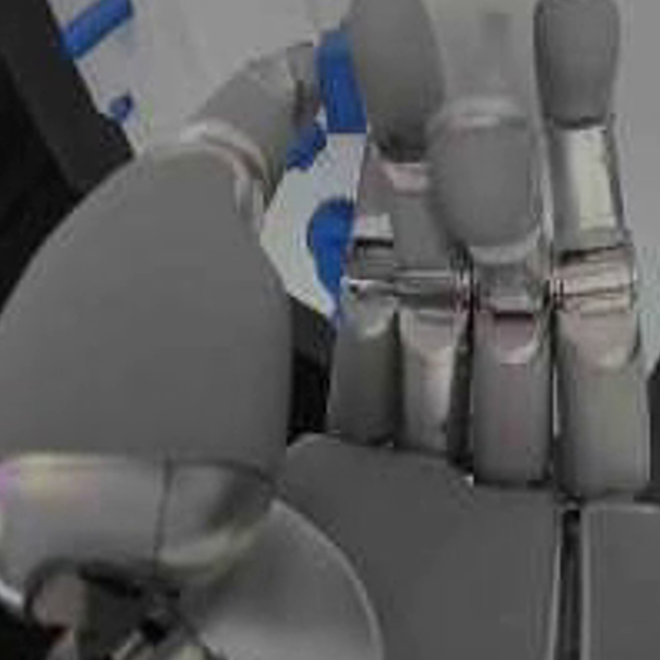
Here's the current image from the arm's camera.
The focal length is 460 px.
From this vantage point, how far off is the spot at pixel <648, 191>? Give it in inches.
4.6 in

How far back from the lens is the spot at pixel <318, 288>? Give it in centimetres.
28.9 cm

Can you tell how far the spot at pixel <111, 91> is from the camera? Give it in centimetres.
25.5 cm

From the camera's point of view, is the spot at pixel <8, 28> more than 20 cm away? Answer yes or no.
yes

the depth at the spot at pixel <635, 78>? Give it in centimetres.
9.6 cm

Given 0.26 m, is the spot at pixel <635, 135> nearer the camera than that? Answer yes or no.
yes

